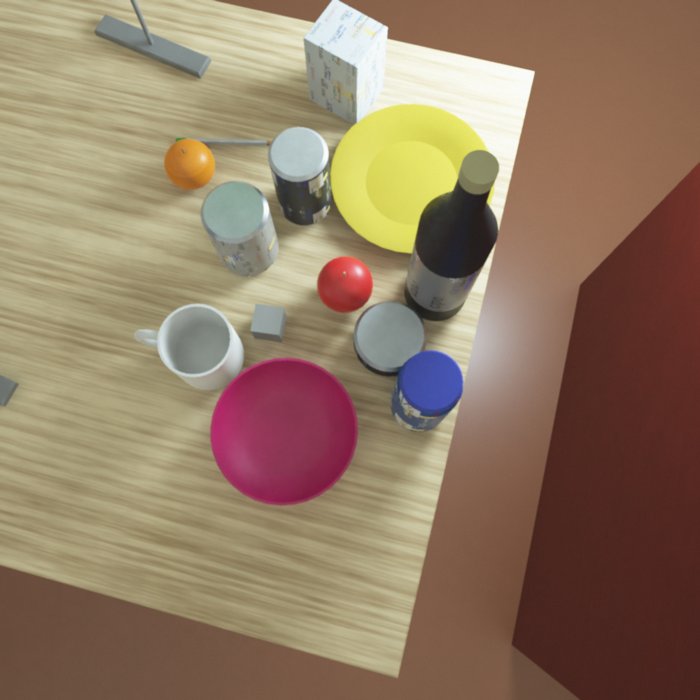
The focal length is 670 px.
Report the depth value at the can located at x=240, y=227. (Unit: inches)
It's roughly 28.5 inches from the lens.
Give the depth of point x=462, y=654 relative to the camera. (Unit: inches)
Roughly 53.1 inches.
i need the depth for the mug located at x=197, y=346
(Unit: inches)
31.6 inches.
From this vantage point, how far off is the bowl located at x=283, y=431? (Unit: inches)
Somewhere near 30.6 inches.
